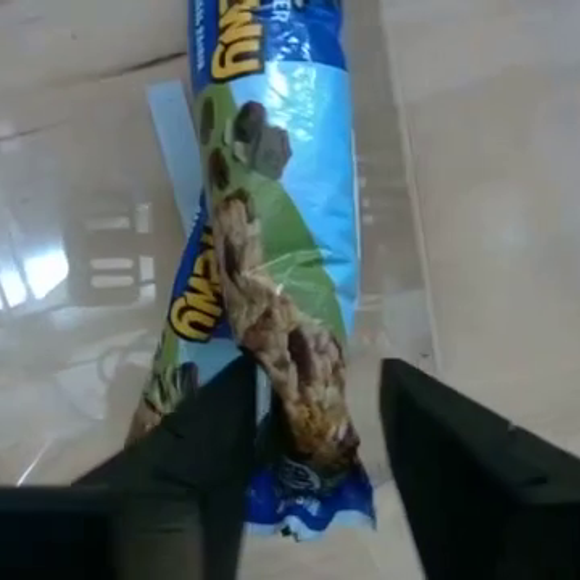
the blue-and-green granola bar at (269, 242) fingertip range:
4 cm
